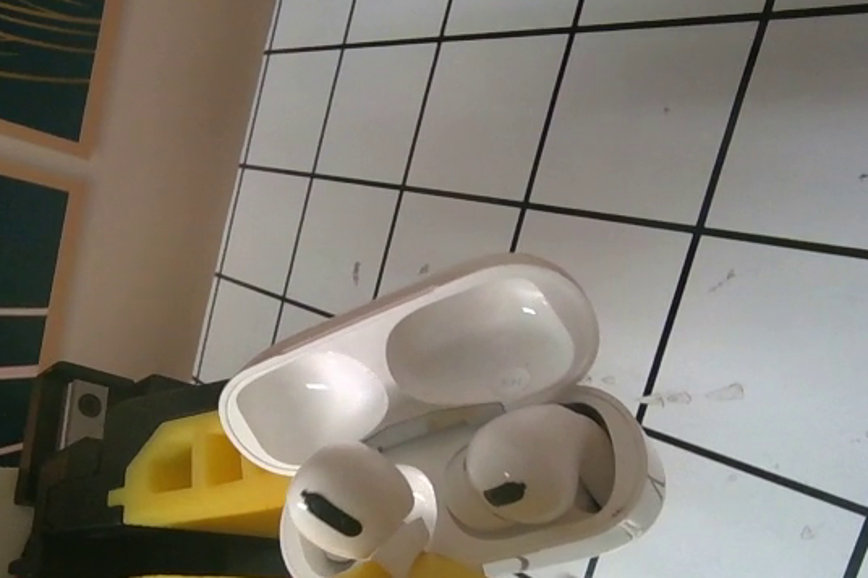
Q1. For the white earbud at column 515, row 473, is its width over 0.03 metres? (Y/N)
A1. N

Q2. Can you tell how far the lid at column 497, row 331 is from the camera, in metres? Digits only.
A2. 0.087

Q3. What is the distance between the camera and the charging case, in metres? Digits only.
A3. 0.092

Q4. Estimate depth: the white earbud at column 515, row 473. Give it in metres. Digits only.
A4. 0.080

